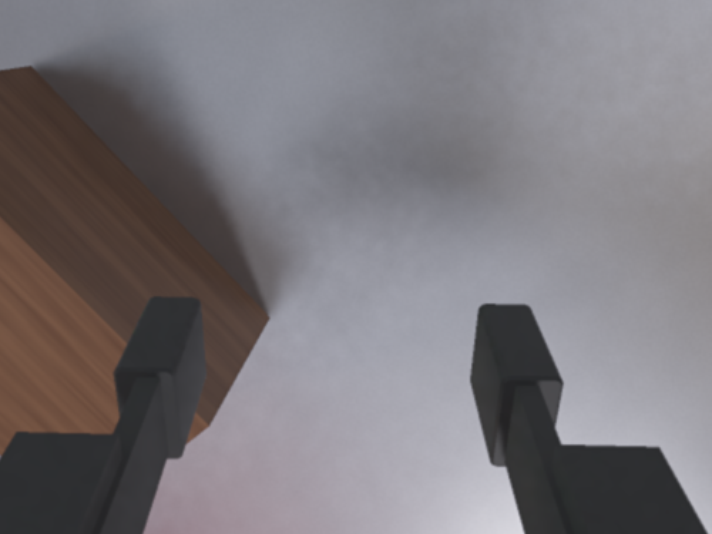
Query: Quick one: how much further out is the point at (699, 175) than the point at (27, 295) (centimeters)? Number only.
Result: 3.6
Query: Quick one: how much further out is the point at (184, 262) than the block at (12, 254) (centimeters)? Number only.
Result: 4.6
Query: From this vantage point, how far off is the point at (338, 39) (centimeters)? Number only.
Result: 19.1
Query: Between the block at (12, 254) and the point at (27, 295), what's the distance (centimeters)? Number only.
Result: 0.9
Query: What depth would a depth sensor at the camera report for the point at (389, 157) (centimeters)? Number only.
Result: 20.0
